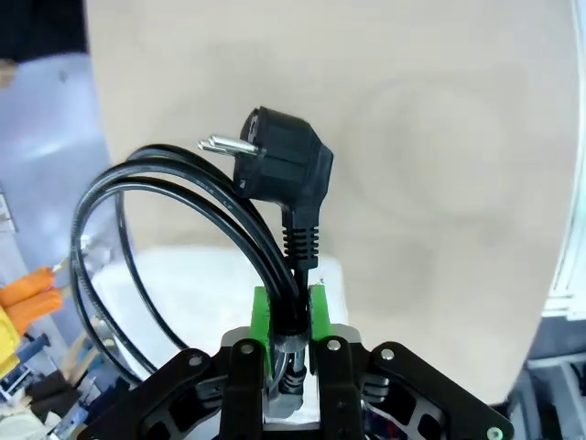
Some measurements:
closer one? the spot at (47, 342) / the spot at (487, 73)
spot at (487, 73)

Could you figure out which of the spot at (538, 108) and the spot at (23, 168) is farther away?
spot at (23, 168)

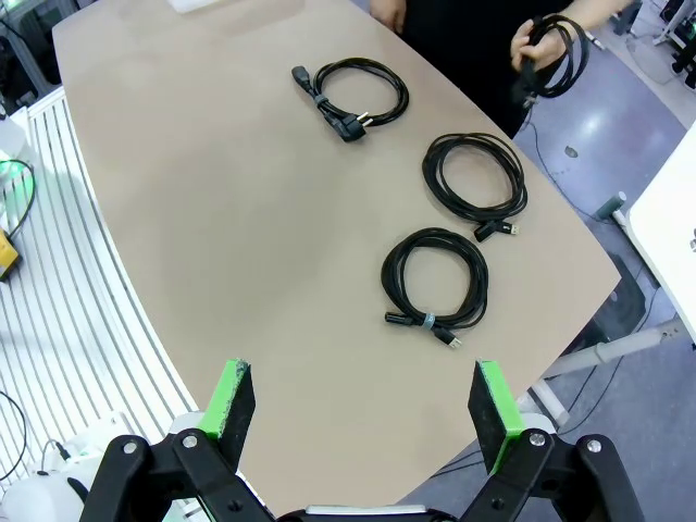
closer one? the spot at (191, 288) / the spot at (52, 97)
spot at (191, 288)

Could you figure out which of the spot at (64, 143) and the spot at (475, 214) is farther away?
spot at (64, 143)

